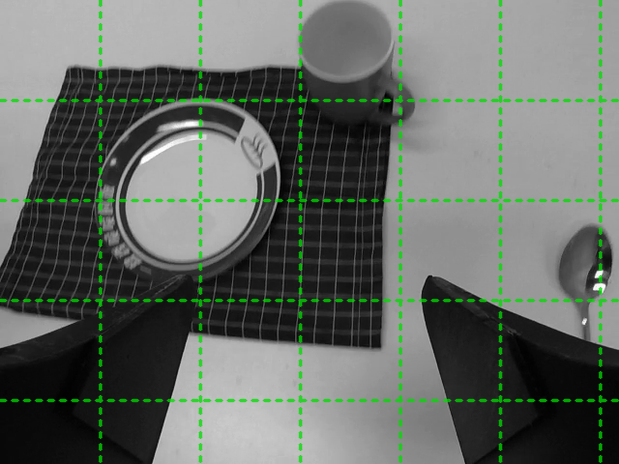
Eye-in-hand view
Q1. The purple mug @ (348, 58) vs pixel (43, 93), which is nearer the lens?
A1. The purple mug @ (348, 58)

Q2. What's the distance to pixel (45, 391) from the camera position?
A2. 3 inches

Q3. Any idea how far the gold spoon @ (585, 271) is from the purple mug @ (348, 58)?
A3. 11 inches

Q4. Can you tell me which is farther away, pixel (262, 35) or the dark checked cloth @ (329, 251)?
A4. Pixel (262, 35)

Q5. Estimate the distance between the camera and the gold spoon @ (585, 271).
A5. 13 inches

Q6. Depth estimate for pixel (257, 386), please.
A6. 14 inches

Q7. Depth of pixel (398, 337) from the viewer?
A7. 14 inches

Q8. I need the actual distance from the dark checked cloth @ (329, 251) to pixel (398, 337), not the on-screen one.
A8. 4 inches

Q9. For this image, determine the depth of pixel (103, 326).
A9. 4 inches

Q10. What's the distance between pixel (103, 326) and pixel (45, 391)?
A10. 1 inch

